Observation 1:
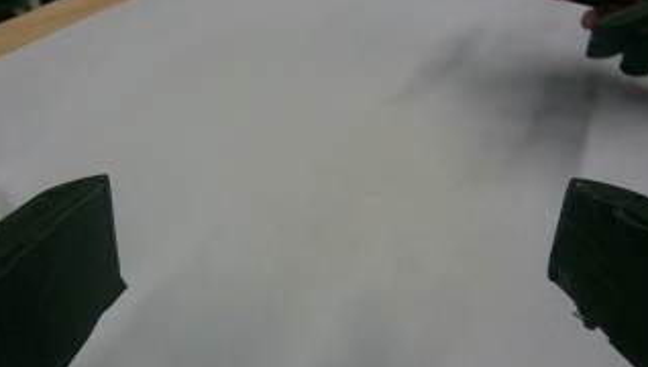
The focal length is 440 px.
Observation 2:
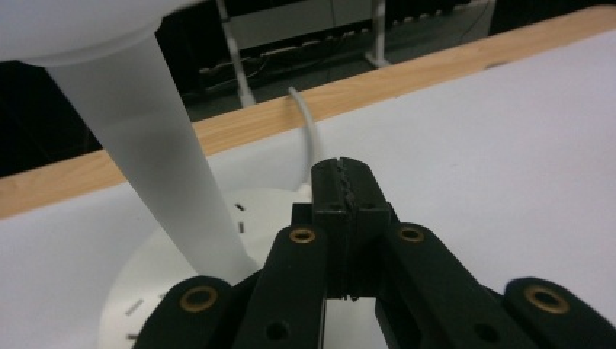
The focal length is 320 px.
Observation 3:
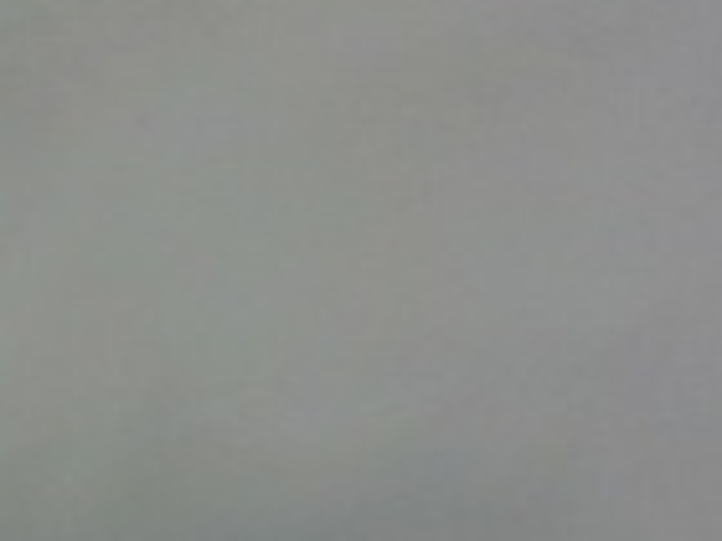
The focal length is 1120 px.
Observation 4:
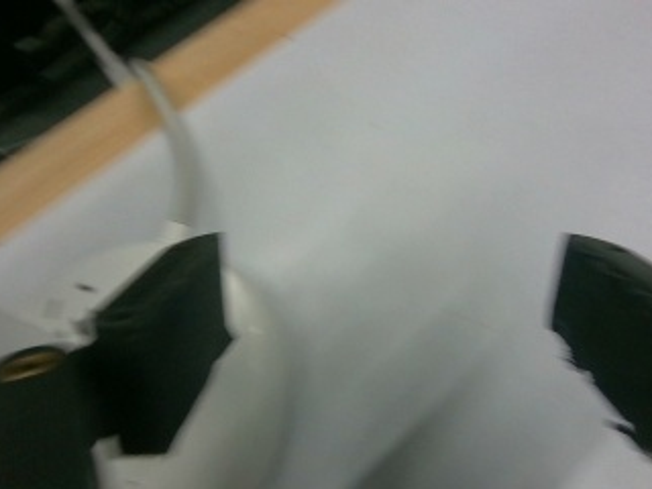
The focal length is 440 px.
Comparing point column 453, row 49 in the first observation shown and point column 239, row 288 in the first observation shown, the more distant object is point column 453, row 49 in the first observation shown.
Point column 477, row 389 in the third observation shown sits 24.0 cm from the camera.
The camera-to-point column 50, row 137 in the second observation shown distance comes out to 121.3 cm.
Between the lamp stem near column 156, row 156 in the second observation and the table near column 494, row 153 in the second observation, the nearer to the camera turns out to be the lamp stem.
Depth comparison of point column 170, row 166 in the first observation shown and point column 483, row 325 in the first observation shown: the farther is point column 170, row 166 in the first observation shown.
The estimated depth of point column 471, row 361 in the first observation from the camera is 21.1 cm.
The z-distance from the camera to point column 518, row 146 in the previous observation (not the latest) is 29.7 cm.
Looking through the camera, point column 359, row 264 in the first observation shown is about 24.3 cm away.
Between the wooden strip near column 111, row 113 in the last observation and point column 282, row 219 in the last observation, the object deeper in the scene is the wooden strip near column 111, row 113 in the last observation.
